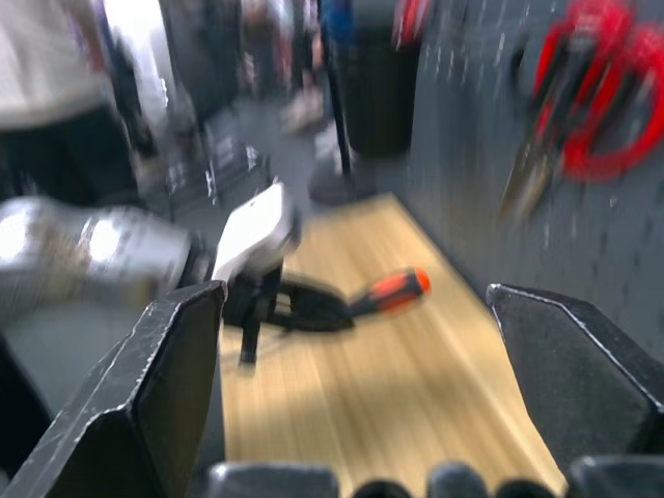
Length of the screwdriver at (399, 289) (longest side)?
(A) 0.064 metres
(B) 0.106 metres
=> A
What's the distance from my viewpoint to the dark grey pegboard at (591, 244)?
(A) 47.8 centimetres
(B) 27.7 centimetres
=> B
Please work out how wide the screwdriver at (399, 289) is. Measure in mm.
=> 25 millimetres
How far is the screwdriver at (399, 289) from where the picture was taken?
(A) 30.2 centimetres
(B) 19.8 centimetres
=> A
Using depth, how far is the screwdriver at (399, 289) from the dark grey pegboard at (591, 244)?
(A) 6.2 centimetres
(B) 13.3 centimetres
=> B
